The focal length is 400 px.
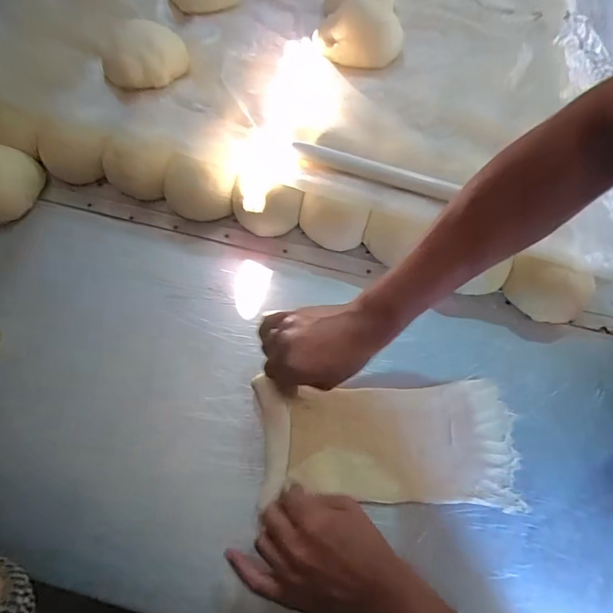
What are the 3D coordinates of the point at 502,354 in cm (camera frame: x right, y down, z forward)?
(23.8, 5.9, 49.1)

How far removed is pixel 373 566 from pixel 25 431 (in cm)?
39.0

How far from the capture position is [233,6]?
639mm

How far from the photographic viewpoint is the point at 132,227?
21.70 inches

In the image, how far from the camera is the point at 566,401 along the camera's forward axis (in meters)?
0.479

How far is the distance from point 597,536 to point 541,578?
0.080m

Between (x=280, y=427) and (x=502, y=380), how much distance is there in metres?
0.268

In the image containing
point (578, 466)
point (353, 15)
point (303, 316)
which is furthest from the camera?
point (353, 15)

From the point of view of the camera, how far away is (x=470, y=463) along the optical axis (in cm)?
43.6

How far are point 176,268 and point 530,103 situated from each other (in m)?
0.542

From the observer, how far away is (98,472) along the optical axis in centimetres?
43.0

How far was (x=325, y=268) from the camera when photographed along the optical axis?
53.4 cm

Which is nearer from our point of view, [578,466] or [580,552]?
[580,552]

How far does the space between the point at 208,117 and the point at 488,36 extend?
1.465 feet

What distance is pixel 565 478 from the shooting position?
44.2cm

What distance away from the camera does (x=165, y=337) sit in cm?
48.6

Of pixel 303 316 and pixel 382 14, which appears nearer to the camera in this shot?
pixel 303 316

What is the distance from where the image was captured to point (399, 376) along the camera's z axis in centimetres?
47.7

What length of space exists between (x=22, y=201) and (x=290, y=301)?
1.286 ft

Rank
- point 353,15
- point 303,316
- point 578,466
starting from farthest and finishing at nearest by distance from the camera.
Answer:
point 353,15 > point 578,466 > point 303,316

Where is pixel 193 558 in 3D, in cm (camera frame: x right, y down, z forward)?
(-11.0, 24.6, 39.5)

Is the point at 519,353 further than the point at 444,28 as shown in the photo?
No

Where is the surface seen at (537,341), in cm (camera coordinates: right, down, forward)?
(28.6, 4.4, 50.1)
